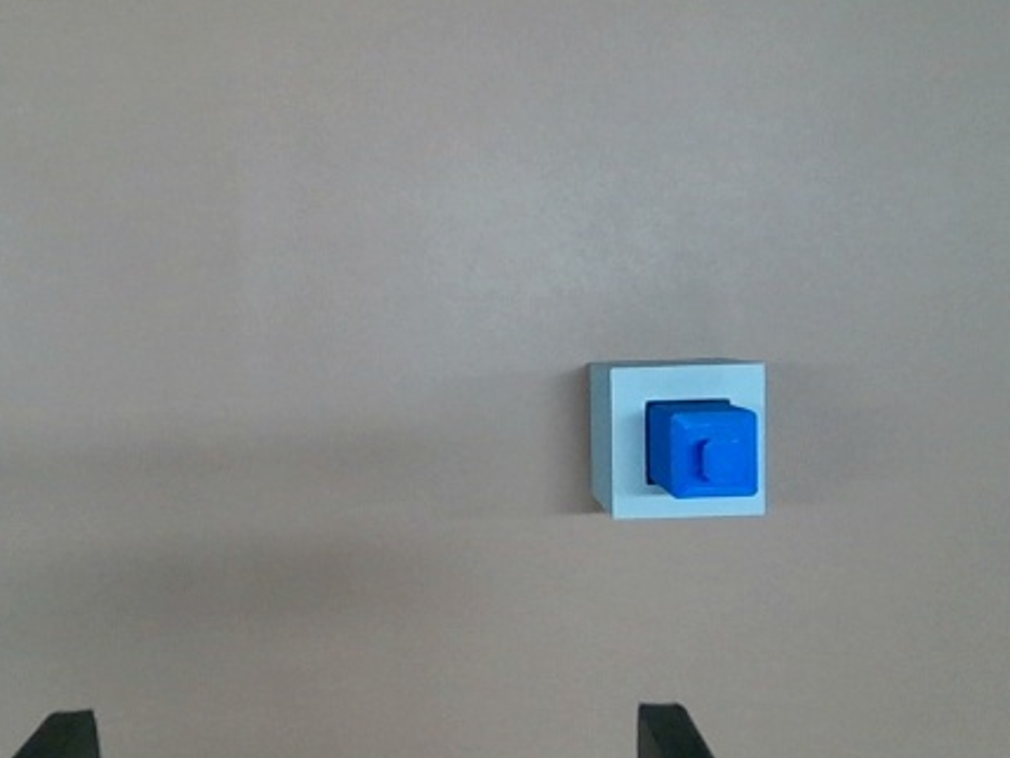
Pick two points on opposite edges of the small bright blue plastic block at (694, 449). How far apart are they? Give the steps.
True span: about 6.0 cm
Endpoints: (648, 449), (756, 449)
Apparent span = 756 - 648 = 108 px
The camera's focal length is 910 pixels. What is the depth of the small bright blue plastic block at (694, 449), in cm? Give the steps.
Distance = focal length * true span / apparent span = 910 * 6.0 / 108 = 50.6 cm
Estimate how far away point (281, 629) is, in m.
0.627
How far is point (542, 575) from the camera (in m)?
0.622
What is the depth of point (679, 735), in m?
0.123
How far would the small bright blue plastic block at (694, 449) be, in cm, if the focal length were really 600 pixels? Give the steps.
Distance = focal length * true span / apparent span = 600 * 6.0 / 108 = 33.3 cm
